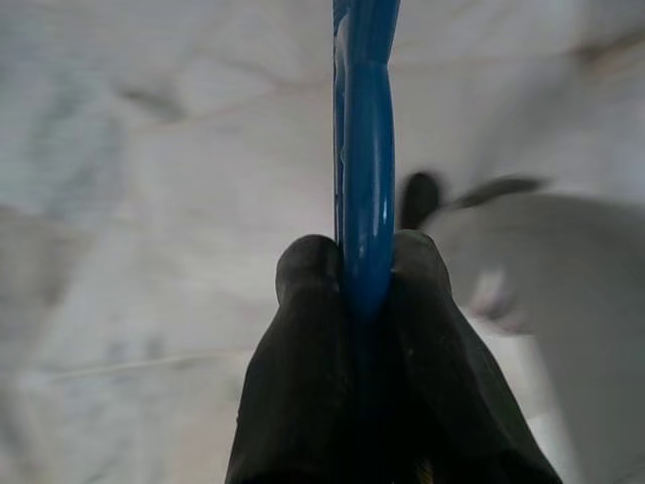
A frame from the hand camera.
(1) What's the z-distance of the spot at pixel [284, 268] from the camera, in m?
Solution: roughly 0.084 m
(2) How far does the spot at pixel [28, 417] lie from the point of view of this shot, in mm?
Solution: roughly 788 mm
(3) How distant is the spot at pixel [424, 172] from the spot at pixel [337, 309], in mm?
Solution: roughly 526 mm
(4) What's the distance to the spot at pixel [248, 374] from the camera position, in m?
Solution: roughly 0.065 m
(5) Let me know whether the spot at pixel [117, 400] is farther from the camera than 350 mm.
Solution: yes
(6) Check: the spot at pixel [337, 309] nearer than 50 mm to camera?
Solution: no
